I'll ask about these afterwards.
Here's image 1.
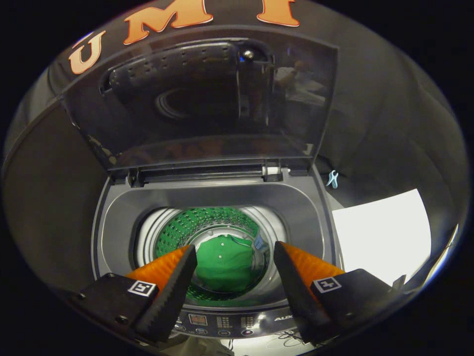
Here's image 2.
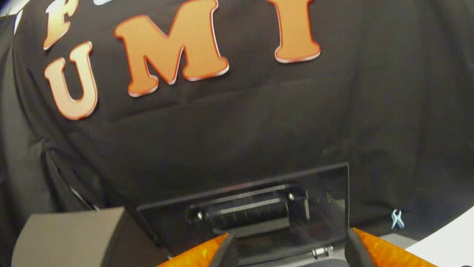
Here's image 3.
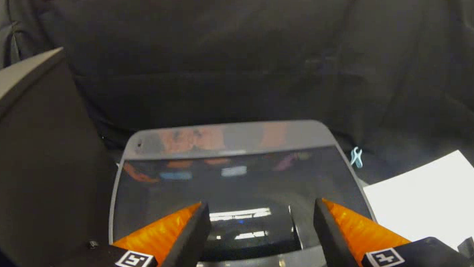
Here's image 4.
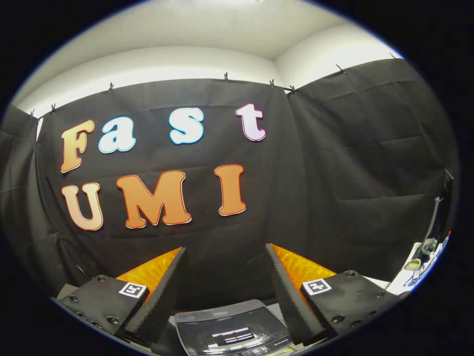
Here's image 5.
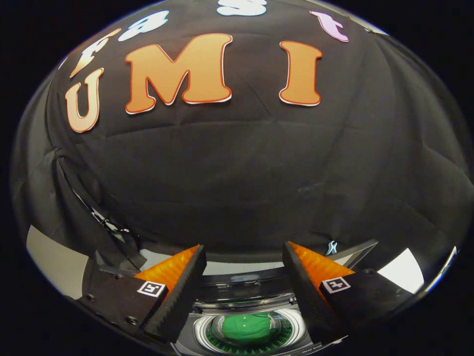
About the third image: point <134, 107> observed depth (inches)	35.1
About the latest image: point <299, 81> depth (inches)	17.2
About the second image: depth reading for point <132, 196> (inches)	39.2
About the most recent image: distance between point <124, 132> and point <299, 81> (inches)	26.8
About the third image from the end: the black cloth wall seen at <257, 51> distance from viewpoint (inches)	28.6
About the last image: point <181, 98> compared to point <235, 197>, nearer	point <181, 98>
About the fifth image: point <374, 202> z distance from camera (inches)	26.0
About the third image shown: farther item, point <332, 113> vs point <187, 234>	point <332, 113>
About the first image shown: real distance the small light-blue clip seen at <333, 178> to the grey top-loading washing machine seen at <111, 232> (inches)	45.0
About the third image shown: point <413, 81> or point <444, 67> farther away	point <413, 81>
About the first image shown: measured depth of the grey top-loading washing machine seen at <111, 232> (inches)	7.8
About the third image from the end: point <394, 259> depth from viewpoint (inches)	2.3
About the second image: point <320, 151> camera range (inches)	34.2
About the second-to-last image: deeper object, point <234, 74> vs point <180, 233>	point <234, 74>
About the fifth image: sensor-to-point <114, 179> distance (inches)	24.5
